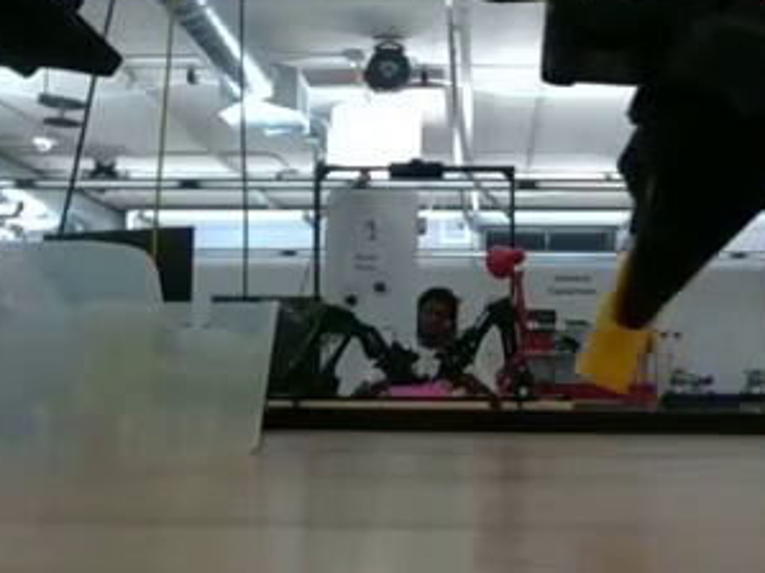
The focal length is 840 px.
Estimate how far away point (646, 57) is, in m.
0.335
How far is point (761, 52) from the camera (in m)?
0.254
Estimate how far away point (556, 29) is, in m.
0.329
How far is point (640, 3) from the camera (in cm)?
30.8
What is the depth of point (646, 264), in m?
0.326
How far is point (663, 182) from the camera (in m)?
0.317
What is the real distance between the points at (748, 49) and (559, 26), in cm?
9.5
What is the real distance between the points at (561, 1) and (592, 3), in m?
0.015
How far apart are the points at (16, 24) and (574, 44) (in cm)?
21.8
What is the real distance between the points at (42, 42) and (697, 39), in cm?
28.6
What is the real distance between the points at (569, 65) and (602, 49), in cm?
2.8
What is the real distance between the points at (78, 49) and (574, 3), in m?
0.219
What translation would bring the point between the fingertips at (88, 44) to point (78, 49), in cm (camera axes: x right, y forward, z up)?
-1.4, 2.0, 0.4
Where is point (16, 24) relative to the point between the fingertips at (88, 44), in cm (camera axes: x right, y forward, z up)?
-1.8, -2.1, 0.1
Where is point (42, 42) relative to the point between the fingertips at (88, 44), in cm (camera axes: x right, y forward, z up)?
-3.1, 2.3, 0.8
